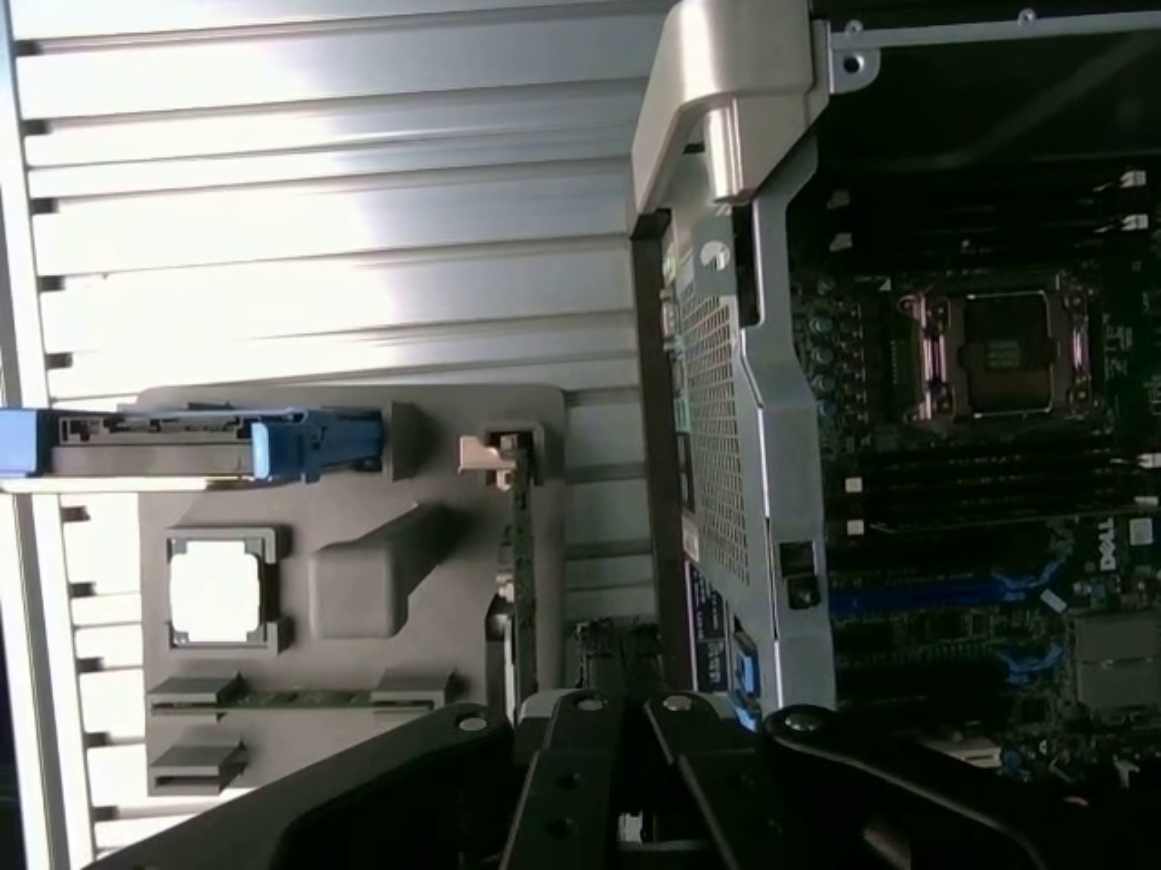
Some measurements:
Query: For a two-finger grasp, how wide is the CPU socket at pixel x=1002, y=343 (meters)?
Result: Something like 0.086 m.
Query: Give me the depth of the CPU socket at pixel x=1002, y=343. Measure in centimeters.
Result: Close to 35.0 cm.
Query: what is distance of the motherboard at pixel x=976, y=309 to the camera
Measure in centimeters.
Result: Close to 34.9 cm.
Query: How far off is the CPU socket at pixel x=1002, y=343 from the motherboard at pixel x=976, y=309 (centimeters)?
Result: I get 2.1 cm.
